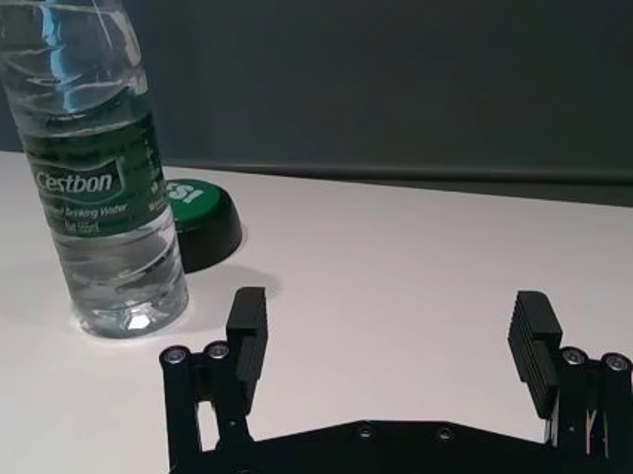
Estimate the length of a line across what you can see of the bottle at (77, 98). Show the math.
True size ~ 6.2 cm
Edge pixels: (12, 117), (146, 80)
Apparent size = sqrt((146 - 12)**2 + (117 - 80)**2) = 139 px
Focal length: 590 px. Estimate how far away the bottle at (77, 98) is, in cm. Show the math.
Distance = focal length * true size / apparent size = 590 * 6.2 / 139 = 26.3 cm
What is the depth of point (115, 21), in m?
0.256
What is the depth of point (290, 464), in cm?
10.5
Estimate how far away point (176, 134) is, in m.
0.941
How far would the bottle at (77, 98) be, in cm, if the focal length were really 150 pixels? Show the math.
Distance = focal length * true size / apparent size = 150 * 6.2 / 139 = 6.7 cm
